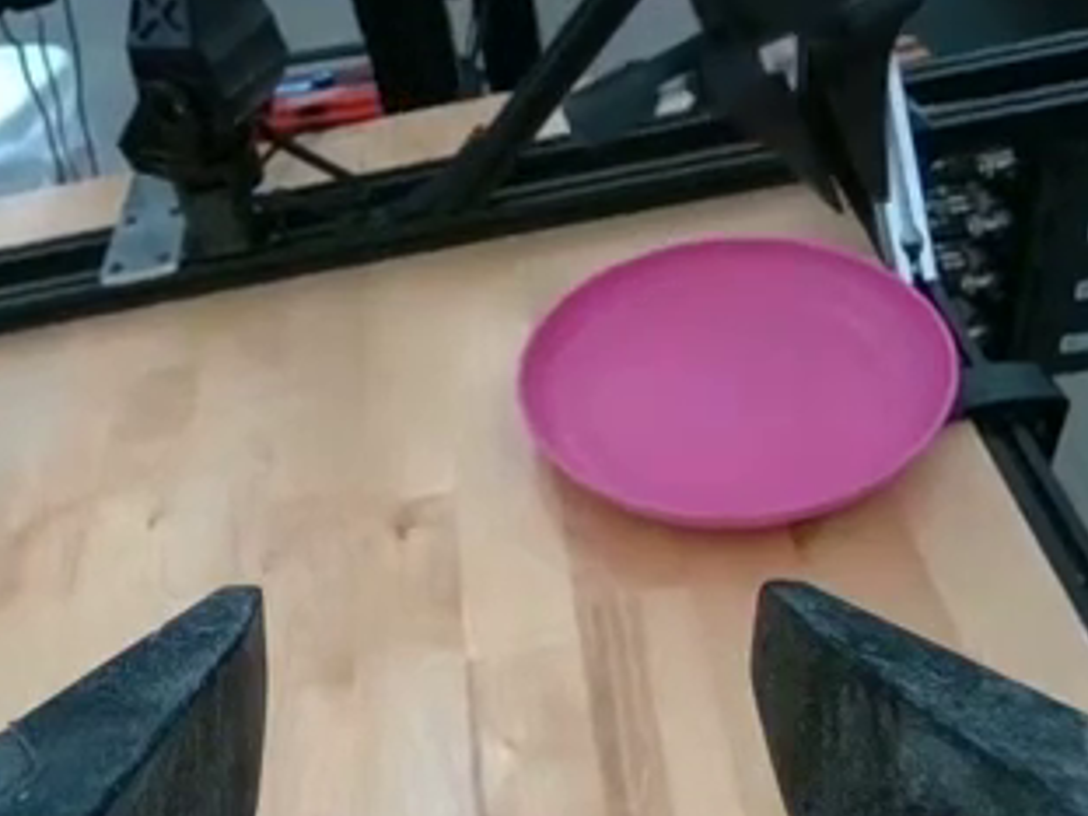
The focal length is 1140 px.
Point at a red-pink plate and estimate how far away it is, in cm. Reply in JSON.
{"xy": [739, 372], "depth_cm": 56.0}
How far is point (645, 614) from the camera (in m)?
0.472
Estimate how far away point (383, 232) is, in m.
0.699
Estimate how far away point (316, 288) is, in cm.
69.9
